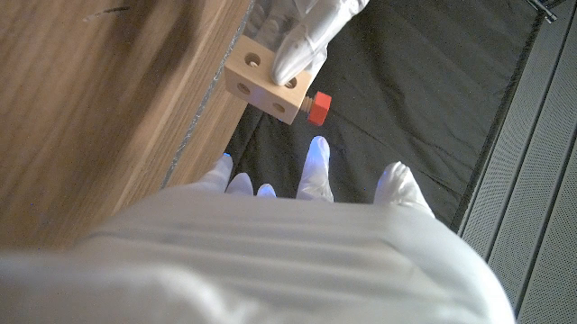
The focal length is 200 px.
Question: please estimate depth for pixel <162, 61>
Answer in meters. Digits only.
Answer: 0.215

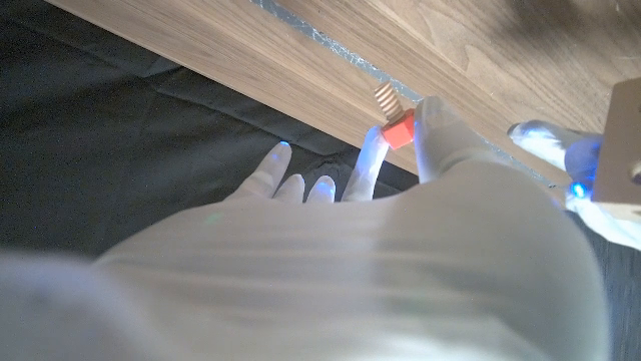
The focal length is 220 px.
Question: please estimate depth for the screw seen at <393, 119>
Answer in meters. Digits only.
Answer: 0.137

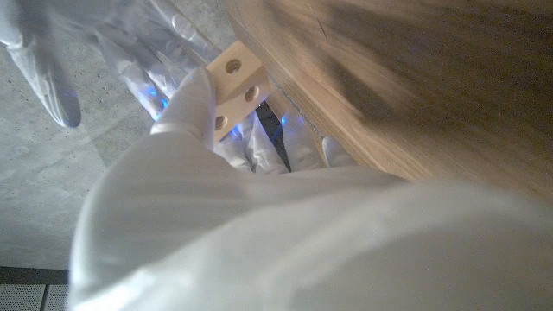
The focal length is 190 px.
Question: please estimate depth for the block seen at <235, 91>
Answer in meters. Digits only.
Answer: 0.120

